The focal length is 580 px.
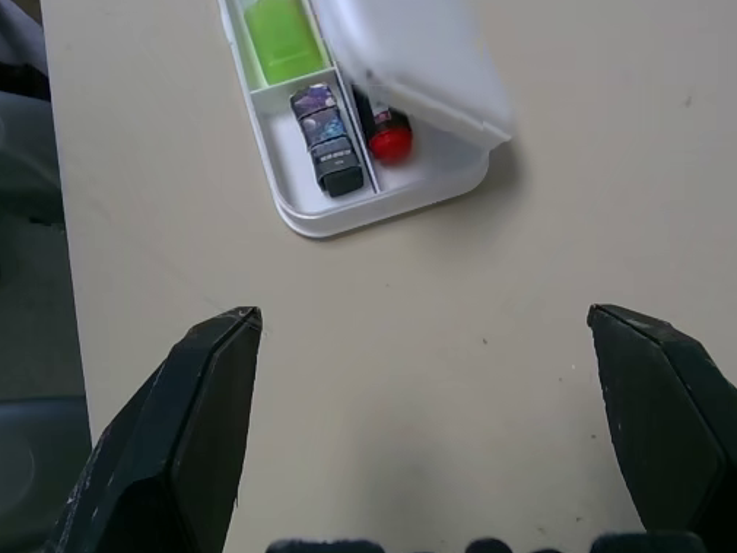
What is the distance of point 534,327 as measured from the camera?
8.18 inches

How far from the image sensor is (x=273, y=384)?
20.7 cm

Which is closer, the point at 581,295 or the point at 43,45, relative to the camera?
the point at 581,295

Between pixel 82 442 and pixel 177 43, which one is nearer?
pixel 177 43

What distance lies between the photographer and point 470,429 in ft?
0.65

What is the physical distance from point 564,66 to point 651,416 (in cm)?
18.9

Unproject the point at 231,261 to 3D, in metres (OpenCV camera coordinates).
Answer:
(-0.053, -0.005, 0.224)

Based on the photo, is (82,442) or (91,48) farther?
(82,442)

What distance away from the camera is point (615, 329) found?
110 mm

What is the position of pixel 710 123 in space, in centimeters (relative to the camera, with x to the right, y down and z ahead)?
(13.8, -6.2, 23.0)

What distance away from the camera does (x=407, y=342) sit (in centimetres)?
20.9

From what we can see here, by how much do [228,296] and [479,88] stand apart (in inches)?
4.66

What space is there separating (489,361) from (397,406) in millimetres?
37

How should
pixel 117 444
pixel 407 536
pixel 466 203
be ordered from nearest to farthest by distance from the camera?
pixel 117 444, pixel 407 536, pixel 466 203

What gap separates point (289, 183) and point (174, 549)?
0.17 meters

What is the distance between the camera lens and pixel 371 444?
0.649ft

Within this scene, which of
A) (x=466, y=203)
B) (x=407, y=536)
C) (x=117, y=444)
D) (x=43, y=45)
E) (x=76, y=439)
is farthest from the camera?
(x=43, y=45)

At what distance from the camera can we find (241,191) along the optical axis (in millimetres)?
234

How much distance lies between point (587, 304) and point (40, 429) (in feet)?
1.08

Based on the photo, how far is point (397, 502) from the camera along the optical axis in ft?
0.63

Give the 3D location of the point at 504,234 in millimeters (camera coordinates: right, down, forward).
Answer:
(52, -16, 221)

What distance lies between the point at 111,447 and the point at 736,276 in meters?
0.21

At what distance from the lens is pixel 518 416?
0.20 metres
